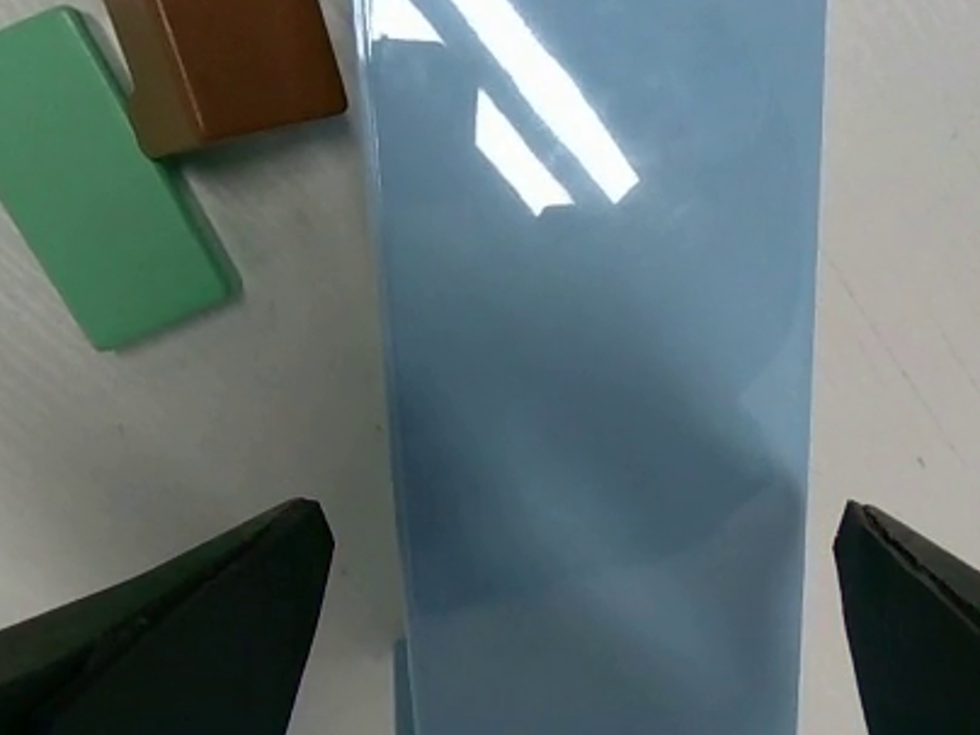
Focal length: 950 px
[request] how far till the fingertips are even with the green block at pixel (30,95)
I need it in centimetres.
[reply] 7.2
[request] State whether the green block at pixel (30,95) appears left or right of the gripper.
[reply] left
